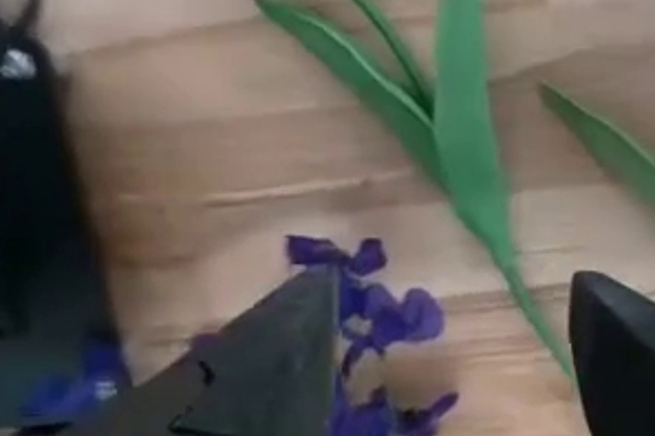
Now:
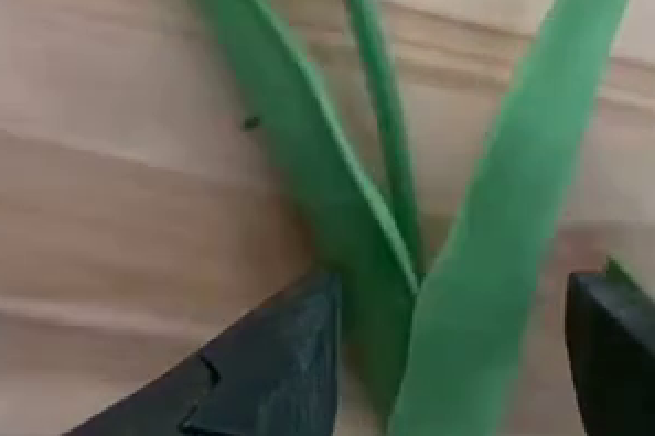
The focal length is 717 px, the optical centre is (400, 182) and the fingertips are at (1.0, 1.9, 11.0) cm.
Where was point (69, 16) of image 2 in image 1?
[241, 54]
